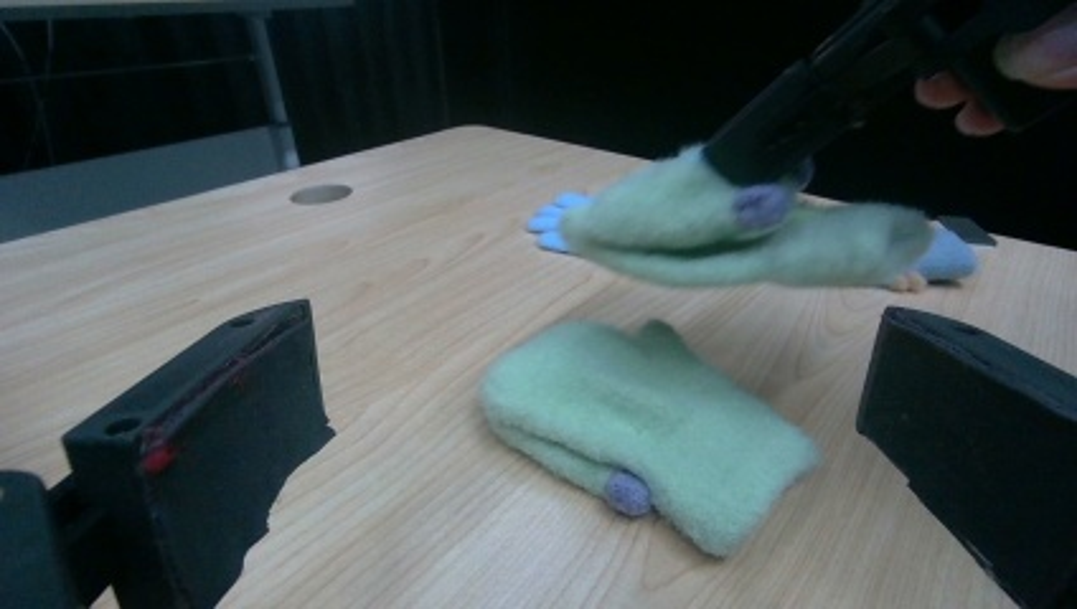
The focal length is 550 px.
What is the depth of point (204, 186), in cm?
148.1
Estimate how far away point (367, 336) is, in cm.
27.6
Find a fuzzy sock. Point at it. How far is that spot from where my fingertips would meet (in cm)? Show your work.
Where the fingertips would meet: pixel (585, 341), depth ≈ 11.4 cm
Fuzzy sock: pixel (603, 399), depth ≈ 20.3 cm
Ahead = object depth − fingertip depth = 20.3 − 11.4 = 8.9 cm
Right of the fingertips ≈ 1.4 cm
Down from the fingertips ≈ 2.7 cm
Straight-line distance = √(ahead² + right² + down²) = √(8.9² + 1.4² + 2.7²) = 9.4 cm
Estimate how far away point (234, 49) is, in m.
1.47
